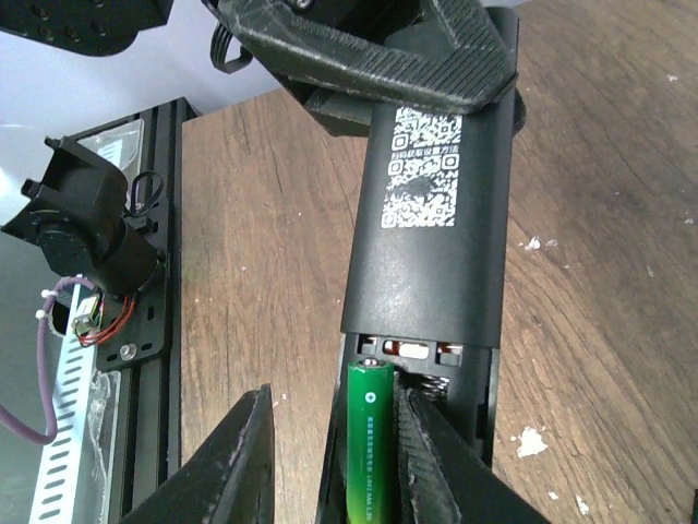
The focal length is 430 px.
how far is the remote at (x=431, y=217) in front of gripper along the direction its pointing 25 millimetres
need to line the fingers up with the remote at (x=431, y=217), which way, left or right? right
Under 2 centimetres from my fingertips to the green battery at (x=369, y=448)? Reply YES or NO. YES
